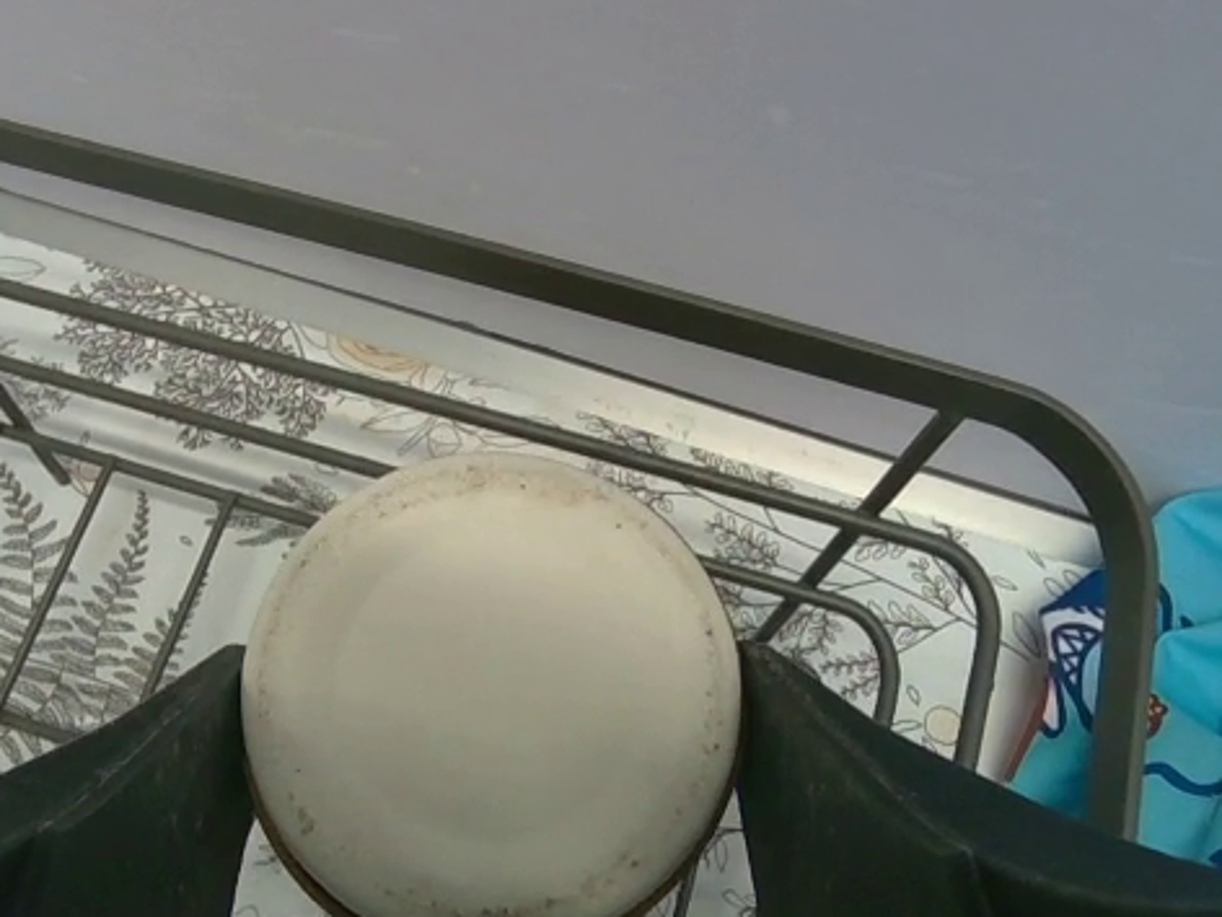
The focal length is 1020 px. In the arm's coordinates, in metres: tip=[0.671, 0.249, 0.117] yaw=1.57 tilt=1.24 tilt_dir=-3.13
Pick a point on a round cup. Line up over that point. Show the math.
Round cup: at (490, 708)
Where the gripper would land: (498, 670)
Gap right in the picture: about 0.001 m
Gap up in the picture: about -0.012 m
Picture right, in the arm's axes = (cos(yaw), sin(yaw)) = (cos(1.57), sin(1.57)) = (0.001, 1.000)
Picture up, in the arm's axes = (-sin(yaw), cos(yaw)) = (-1.000, 0.001)
Move = gap right * picture right + gap up * picture up = 0.001 * (0.001, 1.000) + (-0.012) * (-1.000, 0.001) = (0.012, 0.001) m
Target = tip + move = (0.671, 0.249) + (0.012, 0.001) = (0.683, 0.250) m
Length of the move = sqrt(0.012^2 + 0.001^2) = 0.012 m
Lined up before moving (within 0.02 m)? 0.012 < 0.02, so yes
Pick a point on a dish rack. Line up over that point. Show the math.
Dish rack: at (456, 260)
Where the gripper would land: (498, 670)
Gap right in the picture: about -0.005 m
Gap up in the picture: about 0.056 m
Picture right, in the arm's axes = (cos(yaw), sin(yaw)) = (cos(1.57), sin(1.57)) = (0.001, 1.000)
Picture up, in the arm's axes = (-sin(yaw), cos(yaw)) = (-1.000, 0.001)
Move = gap right * picture right + gap up * picture up = -0.005 * (0.001, 1.000) + 0.056 * (-1.000, 0.001) = (-0.056, -0.005) m
Target = tip + move = (0.671, 0.249) + (-0.056, -0.005) = (0.615, 0.244) m
Length of the move = sqrt((-0.056)^2 + (-0.005)^2) = 0.056 m
Lined up before moving (within 0.02 m)? 0.056 >= 0.02, so no
